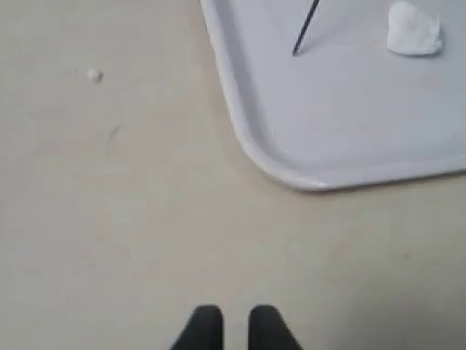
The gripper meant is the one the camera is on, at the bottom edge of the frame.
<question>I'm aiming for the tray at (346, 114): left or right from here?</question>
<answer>right</answer>
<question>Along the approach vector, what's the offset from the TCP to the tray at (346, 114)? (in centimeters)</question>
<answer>13.3</answer>
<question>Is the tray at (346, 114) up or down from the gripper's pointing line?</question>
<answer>up</answer>
